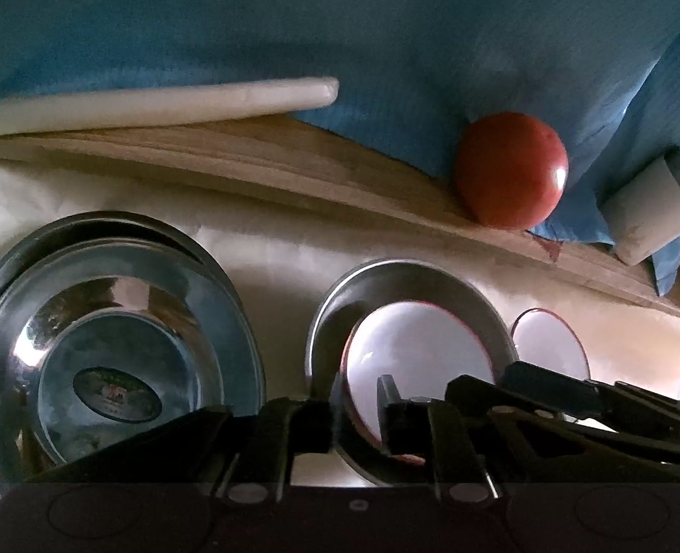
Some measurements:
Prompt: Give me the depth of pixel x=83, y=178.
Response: 7.9 inches

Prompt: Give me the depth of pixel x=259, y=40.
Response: 6.9 inches

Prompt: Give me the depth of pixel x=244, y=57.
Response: 7.2 inches

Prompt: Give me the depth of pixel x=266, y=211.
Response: 9.5 inches

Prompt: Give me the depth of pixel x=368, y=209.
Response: 7.8 inches

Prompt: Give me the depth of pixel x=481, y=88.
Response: 7.4 inches

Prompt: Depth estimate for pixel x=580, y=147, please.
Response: 8.6 inches

